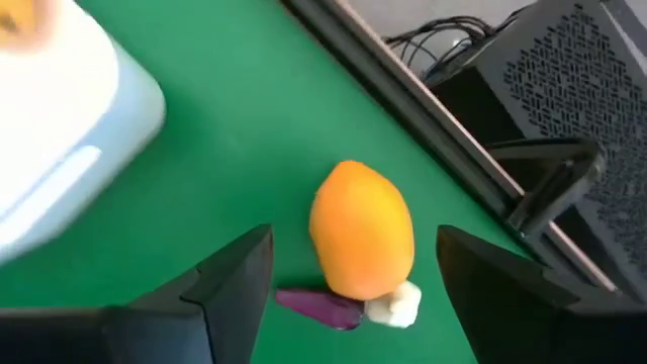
Q1. For the white bulb at (x=393, y=305), what's the left/right correction for the gripper?
A1. 0.027 m to the right

Q2. For the orange fruit at (x=361, y=241), what's the left/right correction for the gripper?
A2. 0.007 m to the right

Q3. From the camera, how far is the white bulb at (x=393, y=305)?
A3. 0.180 m

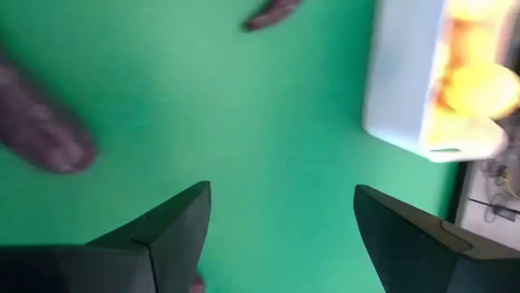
Q4. For the eggplant at (x=41, y=129), what's the left/right correction for the gripper?
A4. 0.145 m to the left

Q5. From the camera, how far is the eggplant at (x=41, y=129)?
A5. 0.158 m

